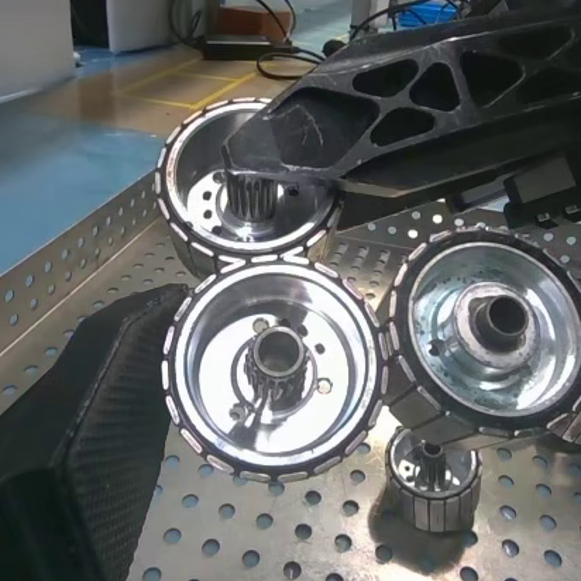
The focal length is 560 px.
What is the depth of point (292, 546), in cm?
18.8
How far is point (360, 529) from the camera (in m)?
0.195
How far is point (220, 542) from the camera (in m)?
0.187
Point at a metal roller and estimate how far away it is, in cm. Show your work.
Location: (490, 333)
Edge pixels: (492, 230), (492, 443)
Size in the image = 443 - 230 = 213 px
True size ≈ 3.4 cm
Distance from the camera = focal length * true size / size in the image = 560 * 3.4 / 213 = 8.9 cm
